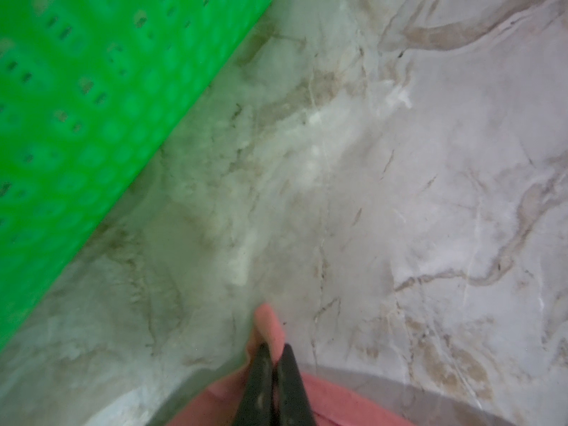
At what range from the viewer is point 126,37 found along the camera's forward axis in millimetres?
61

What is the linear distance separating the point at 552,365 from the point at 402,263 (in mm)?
82

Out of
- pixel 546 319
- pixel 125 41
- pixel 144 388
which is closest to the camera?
pixel 125 41

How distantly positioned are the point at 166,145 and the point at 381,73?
4.02 inches

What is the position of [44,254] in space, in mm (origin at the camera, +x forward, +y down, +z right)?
(75, 12, -78)

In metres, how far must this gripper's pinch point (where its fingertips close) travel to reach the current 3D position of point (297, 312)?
0.02

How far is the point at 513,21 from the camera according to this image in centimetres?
12.5

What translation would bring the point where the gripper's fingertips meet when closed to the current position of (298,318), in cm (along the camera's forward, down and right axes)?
(0.7, -1.2, 0.9)

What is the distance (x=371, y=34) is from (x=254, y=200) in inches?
3.65

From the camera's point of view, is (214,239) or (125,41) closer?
(125,41)

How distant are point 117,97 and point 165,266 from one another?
59 millimetres

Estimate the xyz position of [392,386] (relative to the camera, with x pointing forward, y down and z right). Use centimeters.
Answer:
(10.1, 6.9, 4.6)

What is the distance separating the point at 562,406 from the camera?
10.8 cm

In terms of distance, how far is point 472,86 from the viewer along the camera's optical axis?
119 mm

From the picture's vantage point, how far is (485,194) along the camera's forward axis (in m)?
0.11

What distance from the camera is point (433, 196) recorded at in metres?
0.11

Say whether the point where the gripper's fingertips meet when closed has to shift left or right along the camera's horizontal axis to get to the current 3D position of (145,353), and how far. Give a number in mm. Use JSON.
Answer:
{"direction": "left", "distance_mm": 52}

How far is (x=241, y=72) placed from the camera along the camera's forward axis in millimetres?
108

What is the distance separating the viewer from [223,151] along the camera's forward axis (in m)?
0.10

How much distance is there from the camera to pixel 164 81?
79mm

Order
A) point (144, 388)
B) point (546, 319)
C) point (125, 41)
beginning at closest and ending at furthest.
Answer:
point (125, 41), point (144, 388), point (546, 319)

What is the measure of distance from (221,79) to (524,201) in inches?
5.92

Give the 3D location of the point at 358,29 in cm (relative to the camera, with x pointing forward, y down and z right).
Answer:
(11.6, -8.1, 3.5)

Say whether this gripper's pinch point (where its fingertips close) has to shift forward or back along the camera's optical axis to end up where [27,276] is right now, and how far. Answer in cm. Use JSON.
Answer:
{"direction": "back", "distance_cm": 1.8}

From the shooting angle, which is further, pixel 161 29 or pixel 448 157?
pixel 448 157
